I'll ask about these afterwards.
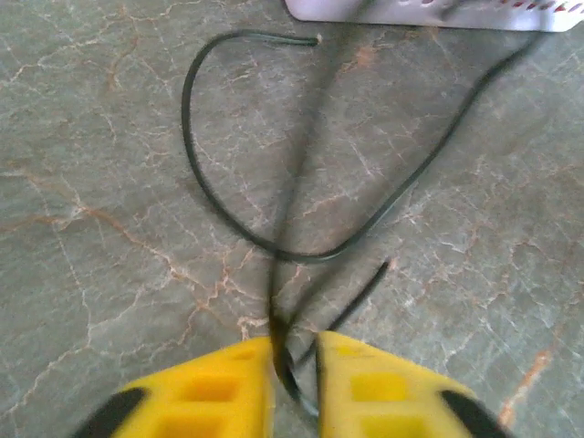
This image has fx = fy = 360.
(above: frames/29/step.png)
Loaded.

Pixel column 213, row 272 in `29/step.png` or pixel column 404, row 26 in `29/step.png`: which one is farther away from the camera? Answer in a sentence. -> That would be pixel column 404, row 26 in `29/step.png`.
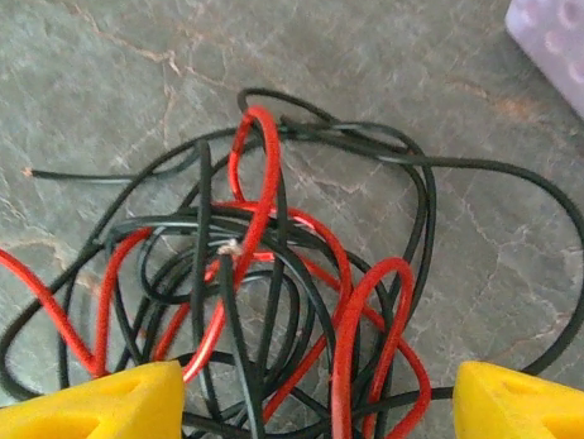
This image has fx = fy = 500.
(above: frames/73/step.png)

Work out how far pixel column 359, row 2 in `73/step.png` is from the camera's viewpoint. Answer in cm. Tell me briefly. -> Somewhere near 22.1 cm.
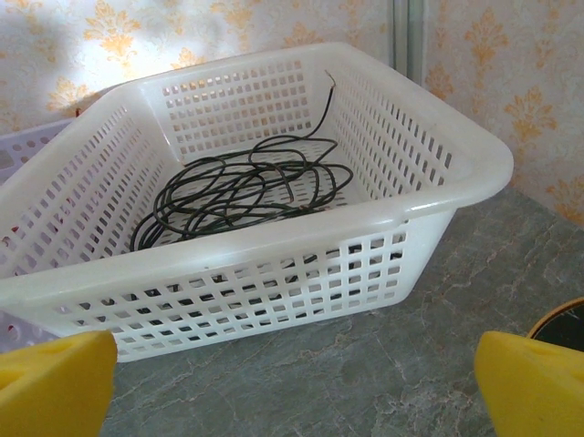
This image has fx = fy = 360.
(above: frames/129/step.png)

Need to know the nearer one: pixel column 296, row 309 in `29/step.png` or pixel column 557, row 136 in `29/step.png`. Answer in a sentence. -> Pixel column 296, row 309 in `29/step.png` is closer to the camera.
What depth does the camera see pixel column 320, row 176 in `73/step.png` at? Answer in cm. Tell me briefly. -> 19.6 cm or so.
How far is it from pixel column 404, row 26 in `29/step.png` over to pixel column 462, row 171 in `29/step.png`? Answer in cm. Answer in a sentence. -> I get 9.7 cm.
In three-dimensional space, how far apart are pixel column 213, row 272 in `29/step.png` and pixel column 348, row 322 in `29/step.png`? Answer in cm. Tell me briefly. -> 5.2 cm
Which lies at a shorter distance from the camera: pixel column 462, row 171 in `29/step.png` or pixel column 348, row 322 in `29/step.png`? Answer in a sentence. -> Pixel column 348, row 322 in `29/step.png` is closest.
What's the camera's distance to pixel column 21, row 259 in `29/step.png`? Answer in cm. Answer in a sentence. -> I'd estimate 10.5 cm.
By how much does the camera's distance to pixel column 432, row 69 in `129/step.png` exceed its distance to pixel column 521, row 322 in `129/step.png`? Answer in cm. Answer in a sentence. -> Depth difference is 25.8 cm.
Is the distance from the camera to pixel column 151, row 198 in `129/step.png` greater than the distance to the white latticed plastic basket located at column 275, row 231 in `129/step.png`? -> Yes.
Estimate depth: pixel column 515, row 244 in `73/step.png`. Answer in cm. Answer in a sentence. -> The depth is 18.0 cm.
